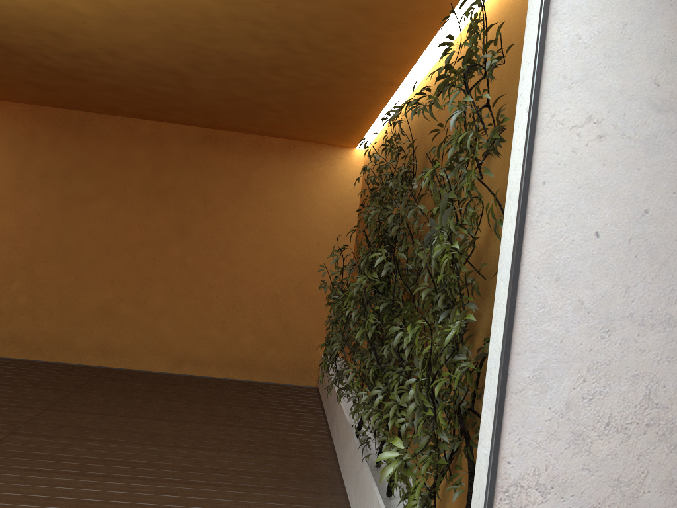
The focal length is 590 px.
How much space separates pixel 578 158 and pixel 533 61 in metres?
0.30

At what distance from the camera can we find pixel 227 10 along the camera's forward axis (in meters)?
3.51

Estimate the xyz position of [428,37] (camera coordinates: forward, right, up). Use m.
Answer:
(3.56, 0.55, 1.32)

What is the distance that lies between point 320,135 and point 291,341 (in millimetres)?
2517

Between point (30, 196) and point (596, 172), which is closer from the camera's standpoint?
point (596, 172)

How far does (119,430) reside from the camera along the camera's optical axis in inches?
187

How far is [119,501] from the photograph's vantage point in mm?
3498

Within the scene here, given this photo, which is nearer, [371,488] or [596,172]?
[596,172]

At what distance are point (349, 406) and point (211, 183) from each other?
3.28 m

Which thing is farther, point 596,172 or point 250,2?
point 250,2

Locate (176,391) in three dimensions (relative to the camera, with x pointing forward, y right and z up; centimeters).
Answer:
(622, -172, -146)

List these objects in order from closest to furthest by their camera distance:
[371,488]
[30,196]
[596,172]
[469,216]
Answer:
[596,172] → [469,216] → [371,488] → [30,196]

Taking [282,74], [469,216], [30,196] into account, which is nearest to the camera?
[469,216]

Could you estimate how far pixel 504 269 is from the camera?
168 cm

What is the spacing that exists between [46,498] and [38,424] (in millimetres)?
1438

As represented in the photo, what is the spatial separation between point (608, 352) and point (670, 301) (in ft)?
0.75

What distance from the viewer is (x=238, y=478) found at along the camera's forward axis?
13.3 ft

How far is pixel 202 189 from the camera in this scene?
7128mm

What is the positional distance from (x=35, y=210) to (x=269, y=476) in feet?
15.3

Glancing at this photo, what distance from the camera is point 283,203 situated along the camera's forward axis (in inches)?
284

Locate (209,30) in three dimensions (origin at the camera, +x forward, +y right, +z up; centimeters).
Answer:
(386, -85, 147)

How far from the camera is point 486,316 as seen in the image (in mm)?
2479

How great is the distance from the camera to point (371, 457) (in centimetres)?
408
